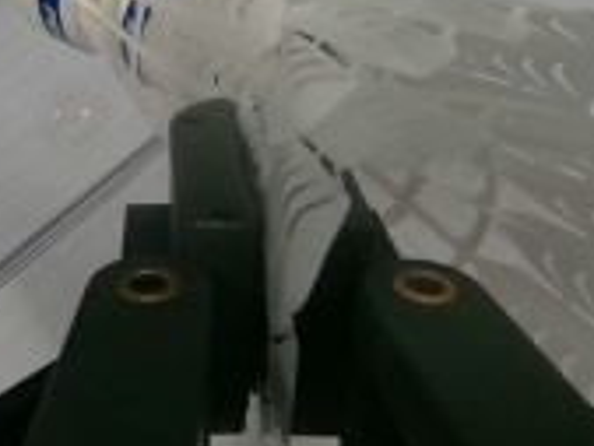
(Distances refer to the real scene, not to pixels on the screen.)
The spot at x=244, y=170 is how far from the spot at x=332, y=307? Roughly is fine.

Approximately 2 centimetres.

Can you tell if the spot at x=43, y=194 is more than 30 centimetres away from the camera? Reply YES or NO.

NO.

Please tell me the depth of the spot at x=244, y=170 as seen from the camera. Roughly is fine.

Approximately 9 centimetres.

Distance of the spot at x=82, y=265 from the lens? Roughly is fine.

Approximately 22 centimetres.

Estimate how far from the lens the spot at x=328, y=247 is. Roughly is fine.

Approximately 8 centimetres.

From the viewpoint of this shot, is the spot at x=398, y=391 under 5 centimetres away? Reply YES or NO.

NO.

